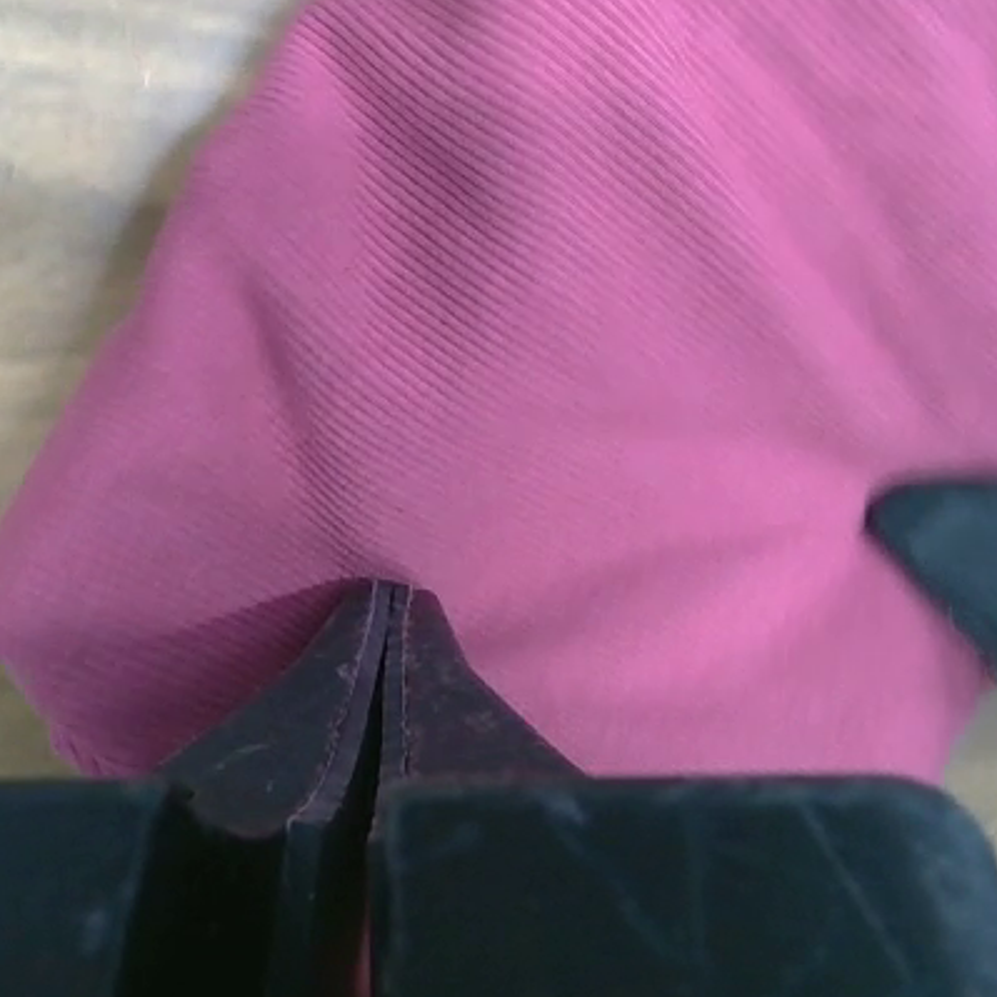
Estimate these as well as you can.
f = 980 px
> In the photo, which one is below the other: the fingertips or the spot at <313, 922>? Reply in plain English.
In the photo, the spot at <313, 922> is below the fingertips.
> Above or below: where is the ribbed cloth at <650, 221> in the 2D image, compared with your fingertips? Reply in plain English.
The ribbed cloth at <650, 221> appears above the fingertips in the 2D image.
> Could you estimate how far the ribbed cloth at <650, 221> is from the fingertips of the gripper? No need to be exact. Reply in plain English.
The distance from the fingertips to the ribbed cloth at <650, 221> is 7 centimeters.
